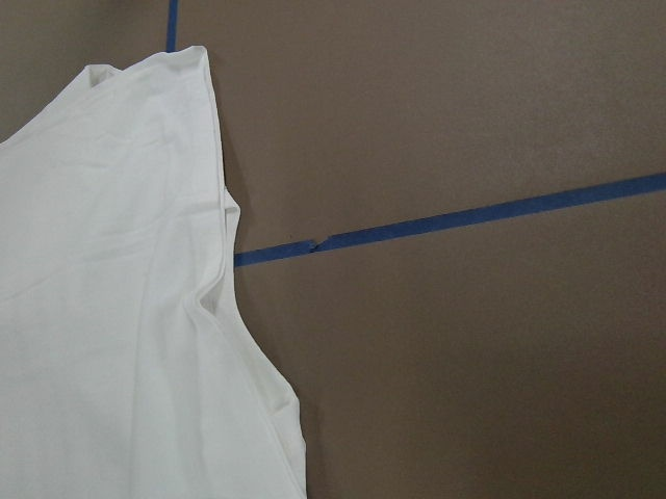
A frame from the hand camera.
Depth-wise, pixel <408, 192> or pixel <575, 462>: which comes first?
That would be pixel <575, 462>.
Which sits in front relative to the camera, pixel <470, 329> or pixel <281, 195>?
The nearer one is pixel <470, 329>.
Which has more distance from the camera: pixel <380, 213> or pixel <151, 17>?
Pixel <151, 17> is further away.
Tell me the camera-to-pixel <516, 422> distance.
250 mm.
